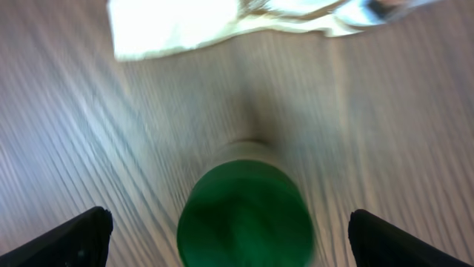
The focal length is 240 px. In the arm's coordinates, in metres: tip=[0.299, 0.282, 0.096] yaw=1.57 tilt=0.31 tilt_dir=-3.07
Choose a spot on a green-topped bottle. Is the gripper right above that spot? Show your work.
Green-topped bottle: pixel (244, 208)
Going straight down, the gripper lands at: (235, 211)
Error right in the image ~ 0.004 m
Error up in the image ~ 0.001 m
Image right, in the arm's axes = (cos(yaw), sin(yaw)) = (cos(1.57), sin(1.57)) = (0.001, 1.000)
Image up, in the arm's axes = (-sin(yaw), cos(yaw)) = (-1.000, 0.001)
Move = error right * image right + error up * image up = 0.004 * (0.001, 1.000) + 0.001 * (-1.000, 0.001) = (-0.001, 0.004) m
New position = tip + move = (0.299, 0.282) + (-0.001, 0.004) = (0.298, 0.286) m
Distance to move = sqrt((-0.001)**2 + 0.004**2) = 0.004 m
Lined up (within 0.02 m)? 0.004 < 0.02, so yes
